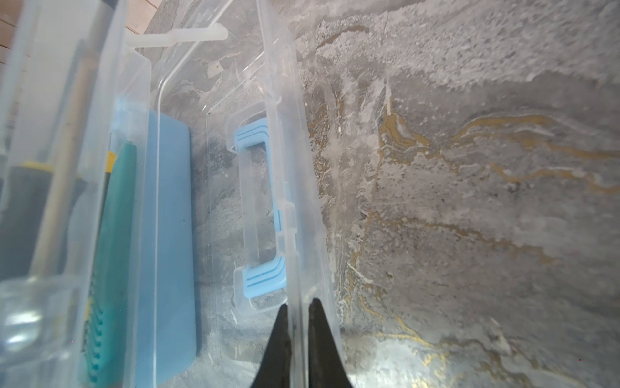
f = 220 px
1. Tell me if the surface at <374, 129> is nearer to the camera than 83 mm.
No.
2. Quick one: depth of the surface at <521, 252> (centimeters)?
Approx. 9.2 cm.
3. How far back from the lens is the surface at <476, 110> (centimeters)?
Approx. 10.6 cm.
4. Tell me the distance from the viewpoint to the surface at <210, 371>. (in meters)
Approx. 0.203 m.
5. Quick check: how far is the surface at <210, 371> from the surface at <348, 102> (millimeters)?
Approx. 250 mm.
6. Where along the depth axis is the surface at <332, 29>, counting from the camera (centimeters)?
Approx. 16.0 cm.
